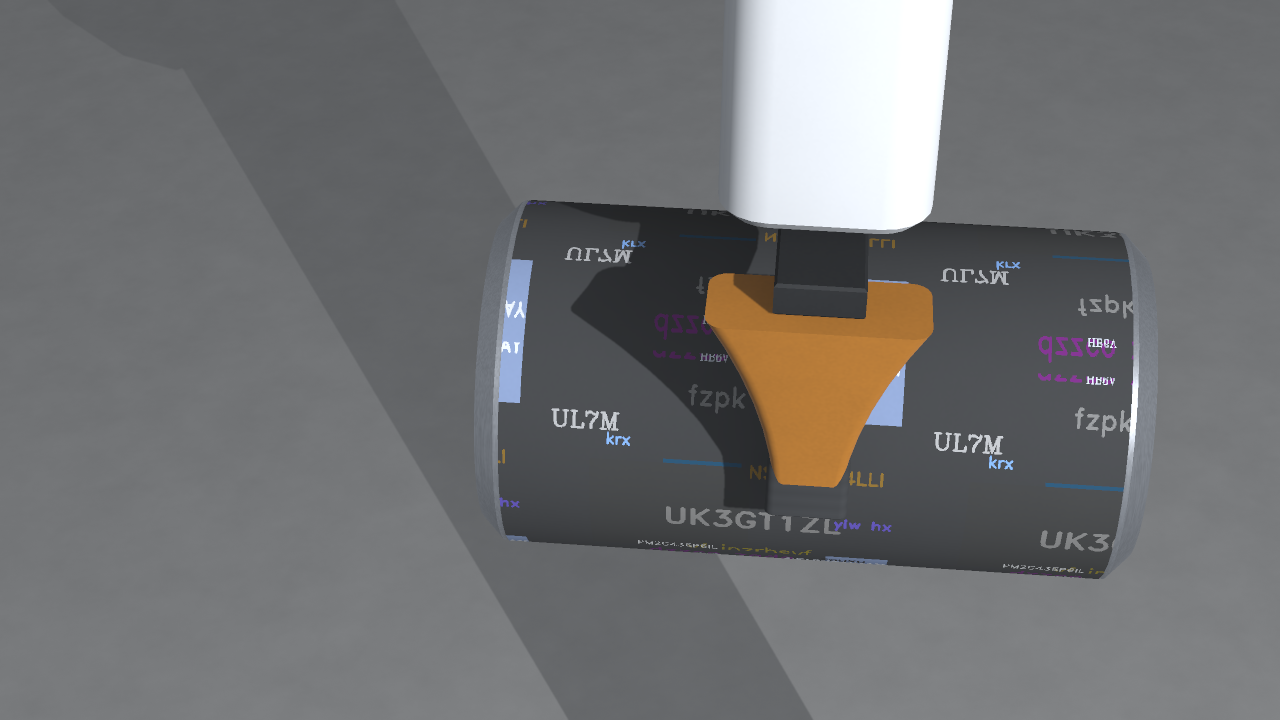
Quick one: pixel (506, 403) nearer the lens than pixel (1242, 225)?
yes
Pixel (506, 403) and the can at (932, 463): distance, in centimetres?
7.7
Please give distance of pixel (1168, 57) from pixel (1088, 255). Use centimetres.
262.9
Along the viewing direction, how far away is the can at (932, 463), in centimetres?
39.4
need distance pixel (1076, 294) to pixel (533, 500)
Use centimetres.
10.5
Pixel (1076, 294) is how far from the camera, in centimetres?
39.7
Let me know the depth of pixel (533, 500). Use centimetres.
40.7
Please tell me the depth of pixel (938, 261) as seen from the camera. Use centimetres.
40.3
